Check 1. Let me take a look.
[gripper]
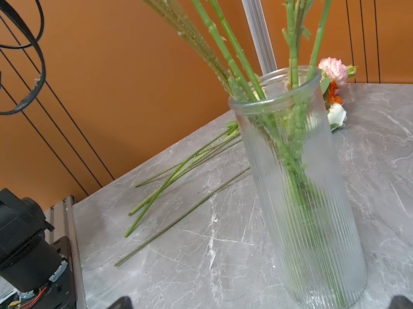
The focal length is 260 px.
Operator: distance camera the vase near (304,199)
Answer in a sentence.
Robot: The vase near (304,199) lies at roughly 18.0cm from the camera.
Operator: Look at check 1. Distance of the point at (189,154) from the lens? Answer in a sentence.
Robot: Relative to the camera, the point at (189,154) sits at a depth of 67.1cm.
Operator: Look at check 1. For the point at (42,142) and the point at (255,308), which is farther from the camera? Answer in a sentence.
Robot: Checking the point at (42,142) against the point at (255,308), the farther from the camera turns out to be the point at (42,142).
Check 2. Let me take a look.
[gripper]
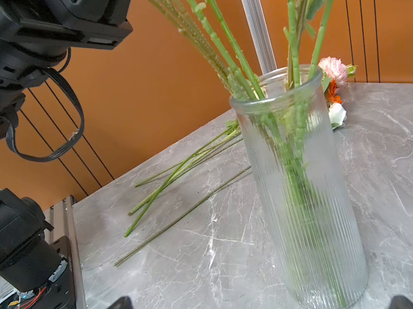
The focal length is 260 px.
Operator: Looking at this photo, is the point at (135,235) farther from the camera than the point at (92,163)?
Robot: nope
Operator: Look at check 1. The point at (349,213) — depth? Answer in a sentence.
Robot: The depth at the point at (349,213) is 19.8cm.
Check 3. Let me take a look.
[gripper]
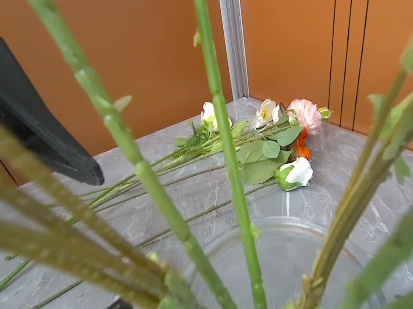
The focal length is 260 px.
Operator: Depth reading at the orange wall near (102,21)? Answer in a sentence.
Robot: The orange wall near (102,21) lies at roughly 64.1cm from the camera.
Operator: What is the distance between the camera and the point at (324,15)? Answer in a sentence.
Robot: In this image, the depth of the point at (324,15) is roughly 52.4cm.
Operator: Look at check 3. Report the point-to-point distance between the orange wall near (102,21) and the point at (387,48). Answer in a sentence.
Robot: Between the orange wall near (102,21) and the point at (387,48), the distance is 60.7cm.
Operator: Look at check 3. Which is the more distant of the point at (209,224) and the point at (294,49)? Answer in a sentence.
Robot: From the camera's viewpoint, the farther of the point at (209,224) and the point at (294,49) is the point at (294,49).
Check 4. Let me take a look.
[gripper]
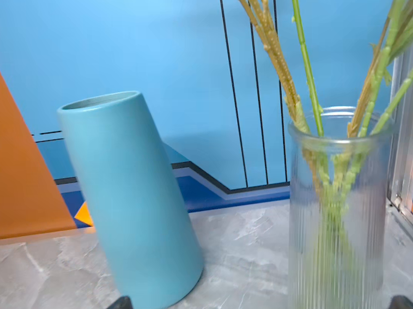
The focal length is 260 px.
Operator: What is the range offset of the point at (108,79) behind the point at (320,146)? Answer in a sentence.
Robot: The depth gap between the point at (320,146) and the farther point at (108,79) is 27.2cm.
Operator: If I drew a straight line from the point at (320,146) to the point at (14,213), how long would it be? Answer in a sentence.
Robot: Going straight from the point at (320,146) to the point at (14,213) covers 56.8cm.
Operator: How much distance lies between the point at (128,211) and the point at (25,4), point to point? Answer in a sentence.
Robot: The vector from the point at (128,211) to the point at (25,4) has a length of 31.2cm.
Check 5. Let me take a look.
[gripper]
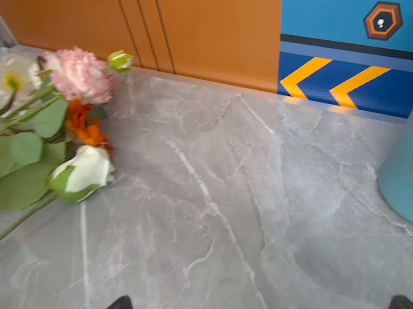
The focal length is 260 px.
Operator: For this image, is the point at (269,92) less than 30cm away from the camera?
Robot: nope
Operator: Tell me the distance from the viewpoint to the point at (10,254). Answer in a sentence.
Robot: The point at (10,254) is at a depth of 29.3cm.
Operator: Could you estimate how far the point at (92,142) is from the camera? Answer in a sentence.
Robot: The point at (92,142) is at a depth of 32.5cm.
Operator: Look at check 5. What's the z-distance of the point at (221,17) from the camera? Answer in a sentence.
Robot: The point at (221,17) lies at roughly 40.1cm from the camera.
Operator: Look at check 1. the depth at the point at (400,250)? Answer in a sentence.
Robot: The depth at the point at (400,250) is 23.0cm.
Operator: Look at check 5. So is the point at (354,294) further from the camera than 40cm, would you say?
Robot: nope
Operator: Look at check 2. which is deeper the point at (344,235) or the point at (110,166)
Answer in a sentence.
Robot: Depth comparison of the point at (344,235) and the point at (110,166): the farther is the point at (110,166).
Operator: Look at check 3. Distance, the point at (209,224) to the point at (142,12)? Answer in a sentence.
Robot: The point at (142,12) lies at a distance from the point at (209,224) of about 52.6cm.
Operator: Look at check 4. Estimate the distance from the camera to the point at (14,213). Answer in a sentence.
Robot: From where the picture was taken, the point at (14,213) is about 53.8cm away.
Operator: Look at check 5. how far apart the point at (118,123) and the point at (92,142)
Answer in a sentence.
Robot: Between the point at (118,123) and the point at (92,142), the distance is 8.8cm.
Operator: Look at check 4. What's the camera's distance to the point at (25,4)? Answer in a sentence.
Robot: Seen from the camera, the point at (25,4) lies at a depth of 39.6cm.
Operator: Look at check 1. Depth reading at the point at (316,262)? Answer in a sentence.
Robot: From where the picture was taken, the point at (316,262) is about 19.7cm away.
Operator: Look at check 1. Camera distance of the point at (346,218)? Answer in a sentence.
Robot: Seen from the camera, the point at (346,218) lies at a depth of 19.3cm.
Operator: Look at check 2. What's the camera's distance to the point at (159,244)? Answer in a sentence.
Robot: The depth of the point at (159,244) is 42.3cm.
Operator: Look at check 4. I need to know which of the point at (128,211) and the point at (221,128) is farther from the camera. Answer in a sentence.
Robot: Depth comparison of the point at (128,211) and the point at (221,128): the farther is the point at (221,128).
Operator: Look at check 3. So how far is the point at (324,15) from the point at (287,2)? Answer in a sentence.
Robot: The point at (324,15) and the point at (287,2) sit about 11.1cm from each other.
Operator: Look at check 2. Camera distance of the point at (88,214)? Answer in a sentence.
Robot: Measured from the camera, the point at (88,214) is 62.8cm away.
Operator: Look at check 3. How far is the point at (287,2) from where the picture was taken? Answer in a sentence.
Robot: The distance between the camera and the point at (287,2) comes out to 59.8cm.
